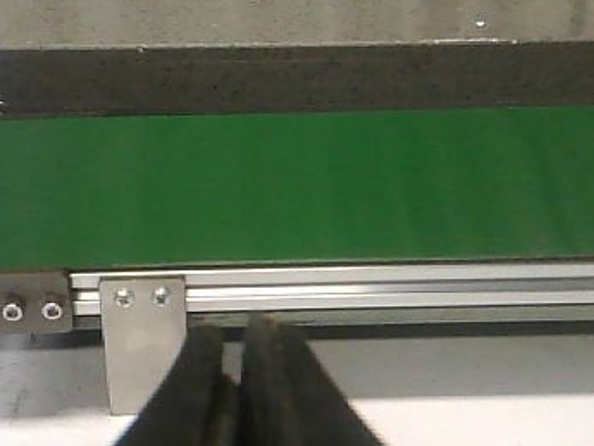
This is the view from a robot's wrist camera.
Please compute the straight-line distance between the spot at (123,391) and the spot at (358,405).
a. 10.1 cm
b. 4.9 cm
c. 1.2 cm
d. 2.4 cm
a
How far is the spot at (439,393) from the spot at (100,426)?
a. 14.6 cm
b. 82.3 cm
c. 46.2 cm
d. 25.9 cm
a
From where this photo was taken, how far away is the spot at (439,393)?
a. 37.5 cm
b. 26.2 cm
a
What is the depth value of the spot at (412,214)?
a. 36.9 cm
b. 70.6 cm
a
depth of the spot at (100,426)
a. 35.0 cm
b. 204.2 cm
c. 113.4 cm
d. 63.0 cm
a
